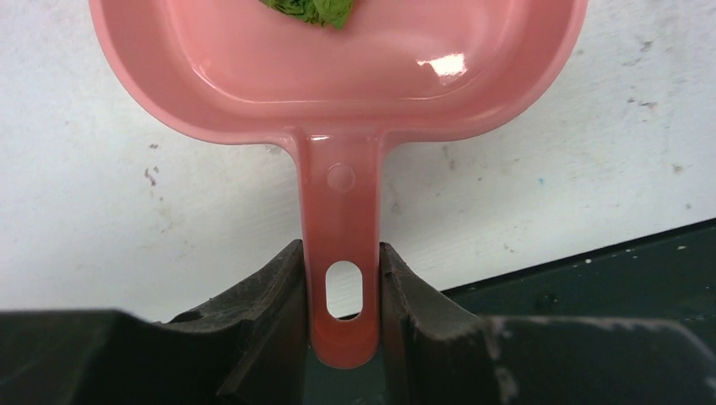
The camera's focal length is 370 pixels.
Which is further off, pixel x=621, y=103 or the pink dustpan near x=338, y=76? pixel x=621, y=103
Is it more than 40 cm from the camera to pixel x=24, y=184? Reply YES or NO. NO
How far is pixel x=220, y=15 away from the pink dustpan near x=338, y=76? 5 cm
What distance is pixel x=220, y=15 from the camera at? 13 cm
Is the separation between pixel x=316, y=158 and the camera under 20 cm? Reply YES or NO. YES
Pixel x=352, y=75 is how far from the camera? 14 cm
